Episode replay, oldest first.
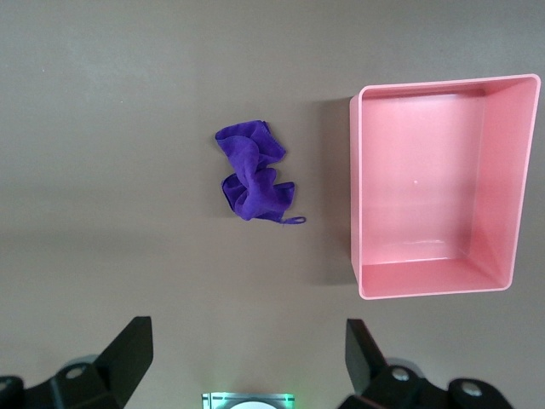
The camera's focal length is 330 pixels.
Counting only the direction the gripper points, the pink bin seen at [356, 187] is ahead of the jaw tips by 345 mm.
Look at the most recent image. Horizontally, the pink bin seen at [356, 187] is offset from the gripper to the right.
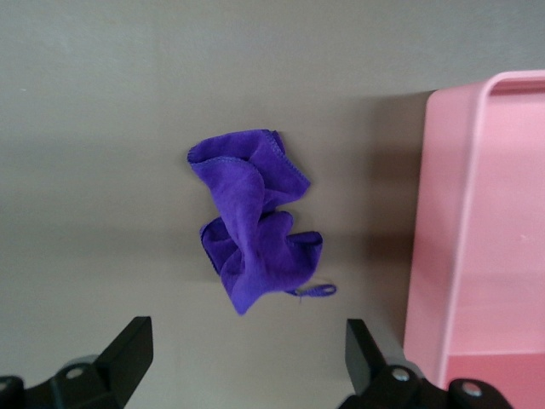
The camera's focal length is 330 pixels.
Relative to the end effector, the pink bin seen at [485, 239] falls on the right.
